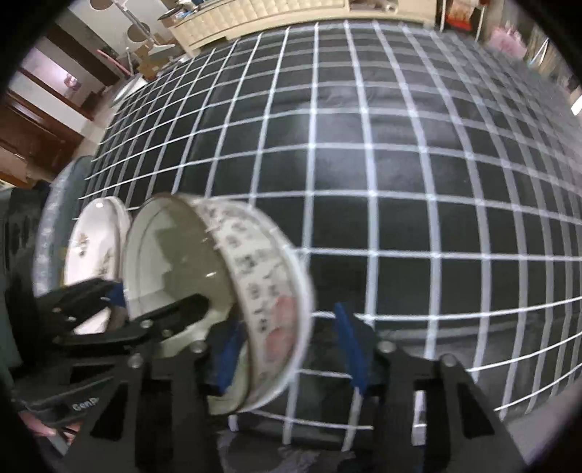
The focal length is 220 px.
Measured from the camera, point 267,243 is 8 cm away.
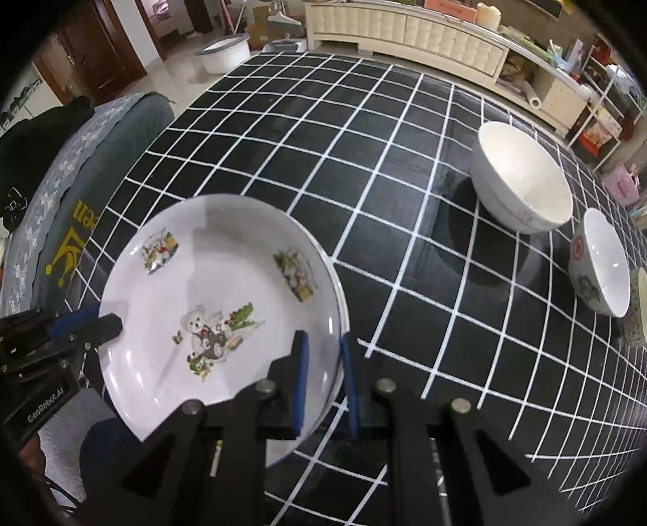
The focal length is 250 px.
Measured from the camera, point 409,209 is 19 cm away.
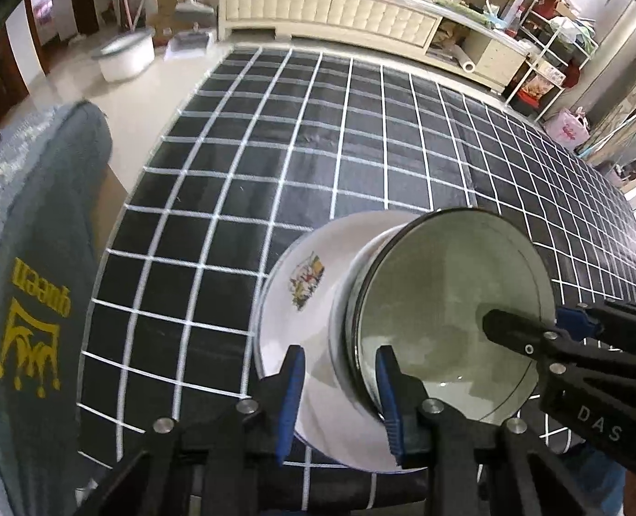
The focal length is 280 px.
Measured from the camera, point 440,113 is 35 cm away.
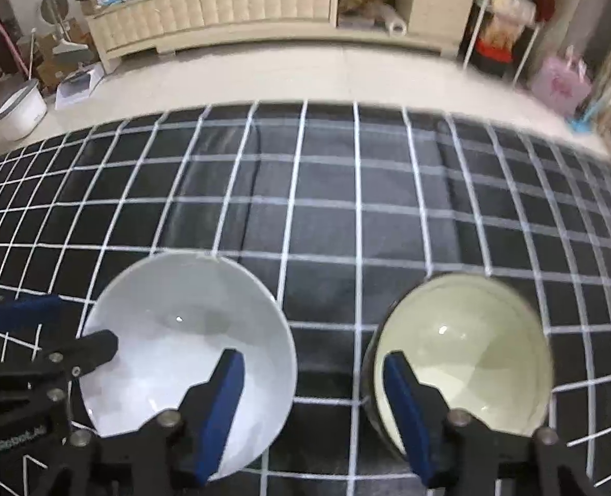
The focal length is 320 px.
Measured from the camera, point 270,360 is 15 cm away.
